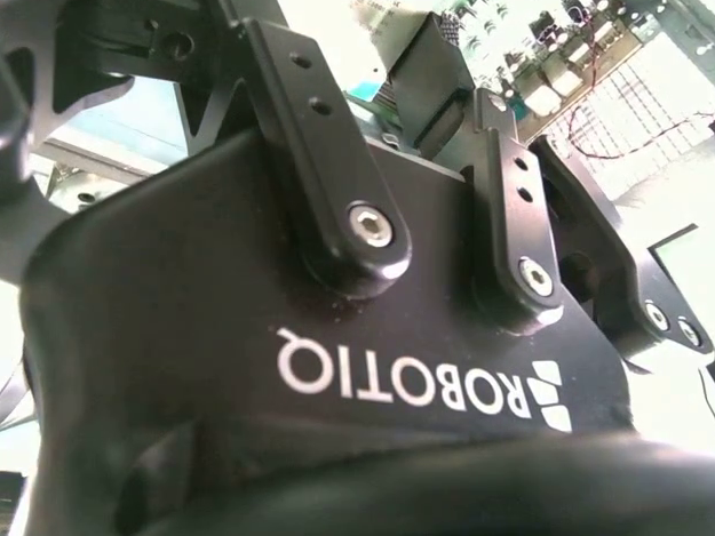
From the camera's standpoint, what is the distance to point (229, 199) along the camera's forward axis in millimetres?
75

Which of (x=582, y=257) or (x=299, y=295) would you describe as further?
(x=582, y=257)

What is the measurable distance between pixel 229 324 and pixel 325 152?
35 millimetres

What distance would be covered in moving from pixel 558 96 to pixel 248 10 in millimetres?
282

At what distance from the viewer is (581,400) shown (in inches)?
3.44

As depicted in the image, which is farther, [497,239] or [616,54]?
[616,54]

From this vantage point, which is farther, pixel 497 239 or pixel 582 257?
pixel 582 257

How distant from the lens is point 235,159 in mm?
80

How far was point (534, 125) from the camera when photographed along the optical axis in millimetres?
333

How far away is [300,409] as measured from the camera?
61 millimetres

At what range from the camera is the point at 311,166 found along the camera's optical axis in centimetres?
7.7

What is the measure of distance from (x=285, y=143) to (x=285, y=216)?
13 millimetres

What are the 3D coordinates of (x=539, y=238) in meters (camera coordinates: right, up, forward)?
(0.039, 0.006, 0.098)

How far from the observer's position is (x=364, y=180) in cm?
8.1

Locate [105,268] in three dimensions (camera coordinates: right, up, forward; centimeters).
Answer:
(-3.4, 0.0, 6.1)

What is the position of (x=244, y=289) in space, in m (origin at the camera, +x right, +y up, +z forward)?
(-0.017, -0.003, 0.068)

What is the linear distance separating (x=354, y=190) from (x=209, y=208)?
2.4cm

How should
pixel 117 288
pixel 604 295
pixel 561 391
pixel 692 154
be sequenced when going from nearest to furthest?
1. pixel 117 288
2. pixel 561 391
3. pixel 604 295
4. pixel 692 154

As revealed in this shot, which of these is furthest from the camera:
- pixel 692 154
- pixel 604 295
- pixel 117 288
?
pixel 692 154

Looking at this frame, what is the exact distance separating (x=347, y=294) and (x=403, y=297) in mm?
12

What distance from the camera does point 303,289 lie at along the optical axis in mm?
72

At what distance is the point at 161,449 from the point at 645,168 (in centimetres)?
31.0

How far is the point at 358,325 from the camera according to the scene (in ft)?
0.239
